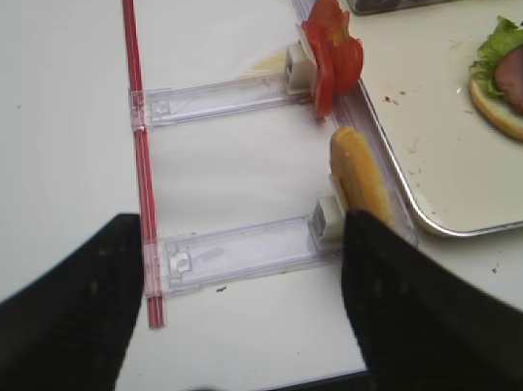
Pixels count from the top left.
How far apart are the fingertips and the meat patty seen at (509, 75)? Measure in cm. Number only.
34.1

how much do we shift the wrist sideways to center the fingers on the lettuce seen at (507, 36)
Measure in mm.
228 right

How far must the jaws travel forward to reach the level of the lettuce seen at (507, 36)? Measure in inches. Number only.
11.9

